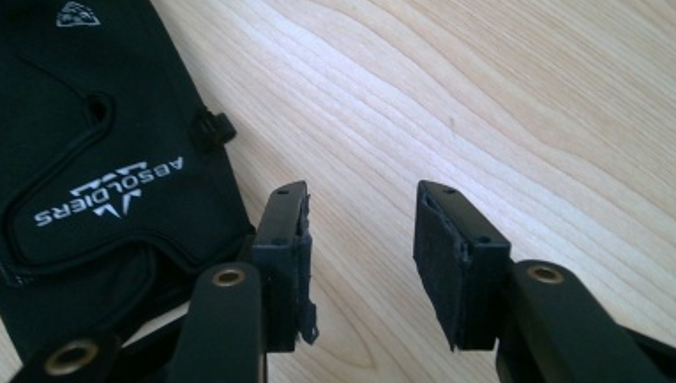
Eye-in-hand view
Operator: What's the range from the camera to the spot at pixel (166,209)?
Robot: Close to 13.2 cm.
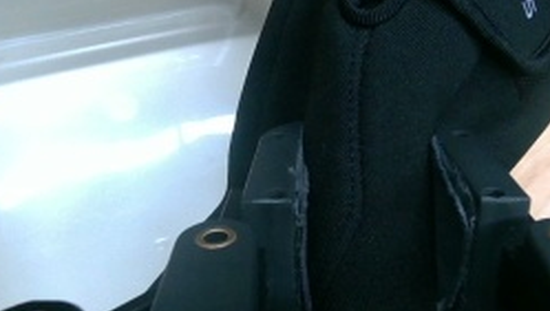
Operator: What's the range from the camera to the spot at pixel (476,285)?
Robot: Close to 7.5 cm.
